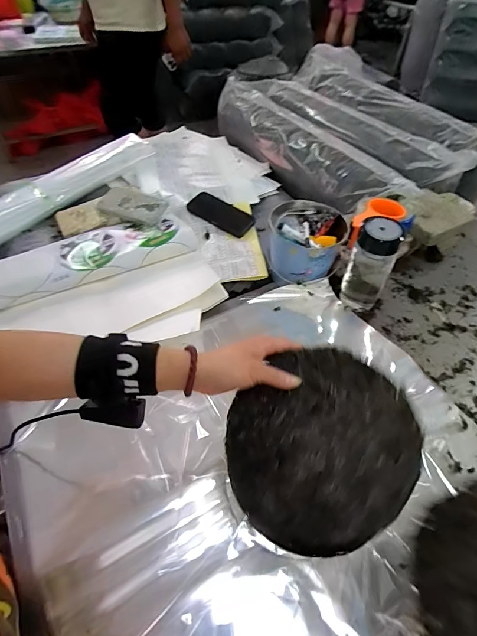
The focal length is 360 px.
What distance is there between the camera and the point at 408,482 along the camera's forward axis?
348 mm

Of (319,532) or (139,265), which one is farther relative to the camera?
(139,265)

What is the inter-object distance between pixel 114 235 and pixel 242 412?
57.8 centimetres

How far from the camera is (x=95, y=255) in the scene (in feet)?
2.466

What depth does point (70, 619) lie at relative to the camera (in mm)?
412

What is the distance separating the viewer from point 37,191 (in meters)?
0.901

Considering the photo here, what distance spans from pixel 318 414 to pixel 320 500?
8.6 centimetres

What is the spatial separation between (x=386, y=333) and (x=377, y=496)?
396 mm

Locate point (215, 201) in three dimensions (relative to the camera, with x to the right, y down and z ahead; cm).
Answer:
(-5.8, -30.0, 90.9)

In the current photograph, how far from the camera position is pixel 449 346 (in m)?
0.665

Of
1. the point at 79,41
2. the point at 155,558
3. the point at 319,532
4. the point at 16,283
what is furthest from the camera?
the point at 79,41

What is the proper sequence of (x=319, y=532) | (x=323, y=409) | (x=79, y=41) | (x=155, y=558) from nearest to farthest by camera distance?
1. (x=319, y=532)
2. (x=323, y=409)
3. (x=155, y=558)
4. (x=79, y=41)

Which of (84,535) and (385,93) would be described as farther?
(385,93)

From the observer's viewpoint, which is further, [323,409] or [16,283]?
[16,283]

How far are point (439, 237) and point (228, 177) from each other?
1.857 ft

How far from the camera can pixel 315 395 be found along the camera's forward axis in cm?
41.1

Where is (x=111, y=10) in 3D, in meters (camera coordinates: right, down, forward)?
(-0.576, -1.396, 1.603)

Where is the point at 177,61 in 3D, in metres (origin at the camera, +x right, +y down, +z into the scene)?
(-0.289, -1.226, 1.683)

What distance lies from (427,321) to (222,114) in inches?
38.73

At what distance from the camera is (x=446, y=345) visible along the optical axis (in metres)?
0.666

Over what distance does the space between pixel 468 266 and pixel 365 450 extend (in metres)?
0.648

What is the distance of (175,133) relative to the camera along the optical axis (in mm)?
1252

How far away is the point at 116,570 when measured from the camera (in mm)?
436
